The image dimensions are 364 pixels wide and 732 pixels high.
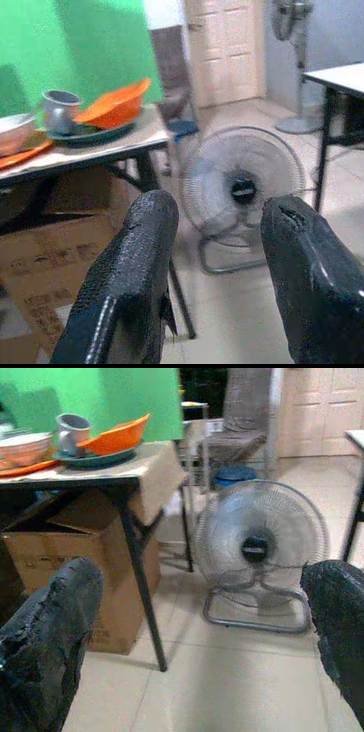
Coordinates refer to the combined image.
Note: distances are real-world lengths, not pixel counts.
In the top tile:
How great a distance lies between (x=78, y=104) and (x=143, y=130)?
0.166 metres

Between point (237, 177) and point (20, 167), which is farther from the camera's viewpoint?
point (237, 177)

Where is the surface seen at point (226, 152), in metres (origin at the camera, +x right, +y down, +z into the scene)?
(0.163, -0.107, 1.105)

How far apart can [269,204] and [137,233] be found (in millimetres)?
47

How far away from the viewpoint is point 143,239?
0.068m

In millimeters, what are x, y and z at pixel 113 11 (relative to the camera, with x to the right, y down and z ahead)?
(-182, -451, 814)

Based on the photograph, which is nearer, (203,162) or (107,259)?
(107,259)

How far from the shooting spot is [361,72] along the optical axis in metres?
0.861

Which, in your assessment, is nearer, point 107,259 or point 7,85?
point 107,259

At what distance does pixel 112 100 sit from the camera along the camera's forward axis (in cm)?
79.4

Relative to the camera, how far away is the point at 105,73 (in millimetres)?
870

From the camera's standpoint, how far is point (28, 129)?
0.699m

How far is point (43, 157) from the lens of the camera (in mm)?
654

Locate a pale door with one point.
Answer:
(225, 45)

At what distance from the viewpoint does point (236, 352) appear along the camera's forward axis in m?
0.892

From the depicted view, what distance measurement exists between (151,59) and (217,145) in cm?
38.2

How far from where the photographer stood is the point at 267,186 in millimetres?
1101

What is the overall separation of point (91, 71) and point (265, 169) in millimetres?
657
